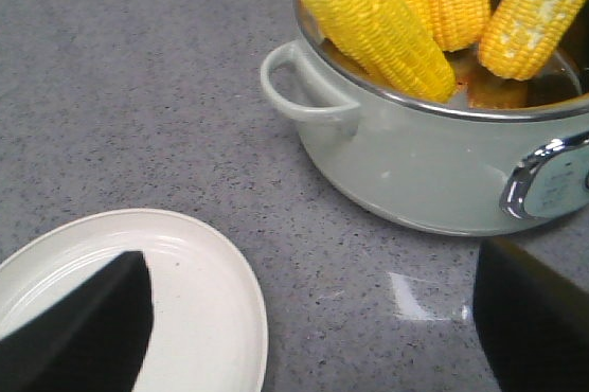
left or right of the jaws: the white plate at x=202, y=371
left
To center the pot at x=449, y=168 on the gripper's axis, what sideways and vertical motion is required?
right: 3.1 inches, down: 2.0 inches
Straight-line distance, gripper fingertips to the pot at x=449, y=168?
about 7.7 inches
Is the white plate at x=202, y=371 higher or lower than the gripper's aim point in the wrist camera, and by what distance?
down: 6.6 inches
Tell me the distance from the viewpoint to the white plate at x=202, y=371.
about 12.4 inches
